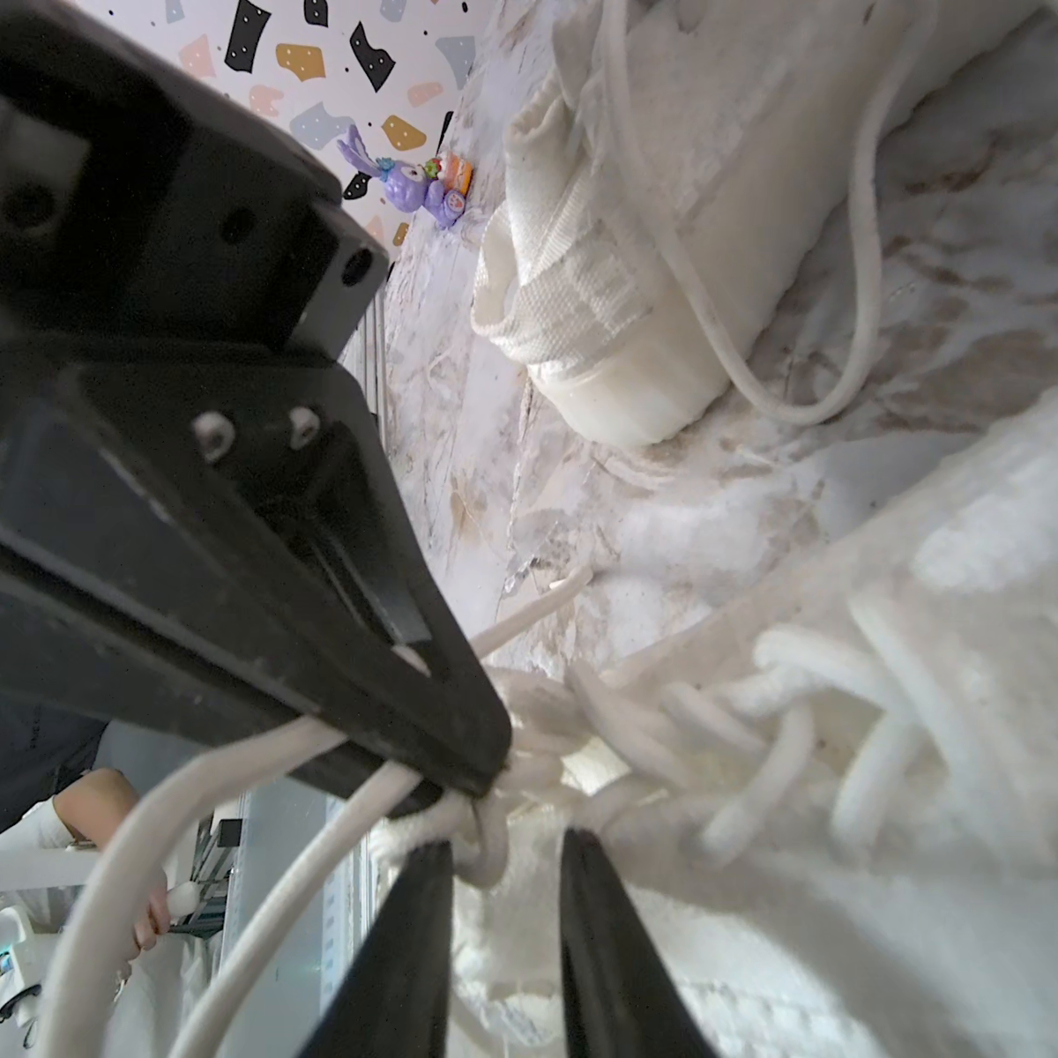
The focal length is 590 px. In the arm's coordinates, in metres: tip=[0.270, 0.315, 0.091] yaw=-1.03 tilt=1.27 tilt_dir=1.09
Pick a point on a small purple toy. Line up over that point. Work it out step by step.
Small purple toy: at (433, 185)
Spot straight below the gripper: (800, 866)
Error right in the image ≈ -0.165 m
Error up in the image ≈ 0.395 m
Image right, in the arm's axes = (cos(yaw), sin(yaw)) = (cos(-1.03), sin(-1.03)) = (0.515, -0.857)
Image up, in the arm's axes = (-sin(yaw), cos(yaw)) = (0.857, 0.515)
Move = error right × image right + error up × image up = -0.165 × (0.515, -0.857) + 0.395 × (0.857, 0.515) = (0.254, 0.345) m
Goal = tip + move = (0.270, 0.315) + (0.254, 0.345) = (0.524, 0.660) m
Length of the move = √(0.254² + 0.345²) = 0.428 m
Lined up to begin with (within 0.02 m)? 0.428 ≥ 0.02, so no
